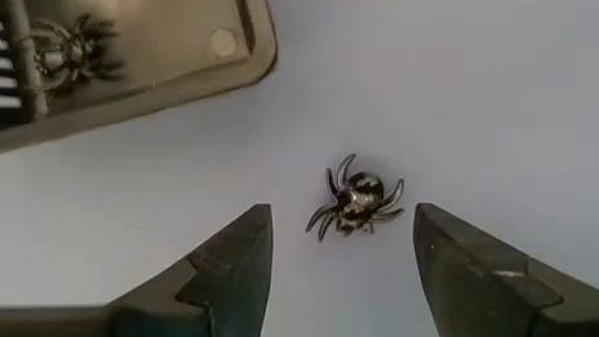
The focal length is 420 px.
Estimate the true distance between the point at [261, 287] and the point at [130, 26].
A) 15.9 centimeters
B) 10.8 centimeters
B
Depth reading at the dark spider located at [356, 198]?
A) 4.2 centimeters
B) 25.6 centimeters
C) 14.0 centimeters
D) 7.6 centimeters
C
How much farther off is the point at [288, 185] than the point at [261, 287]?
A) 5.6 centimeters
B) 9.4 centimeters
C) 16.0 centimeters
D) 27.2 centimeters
A
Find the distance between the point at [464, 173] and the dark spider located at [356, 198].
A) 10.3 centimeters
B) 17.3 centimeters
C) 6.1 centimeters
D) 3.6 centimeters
D
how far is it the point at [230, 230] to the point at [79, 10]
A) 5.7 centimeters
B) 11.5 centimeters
B
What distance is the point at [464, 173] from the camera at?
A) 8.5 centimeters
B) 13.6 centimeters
B
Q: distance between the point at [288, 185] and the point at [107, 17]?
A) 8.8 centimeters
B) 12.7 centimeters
A
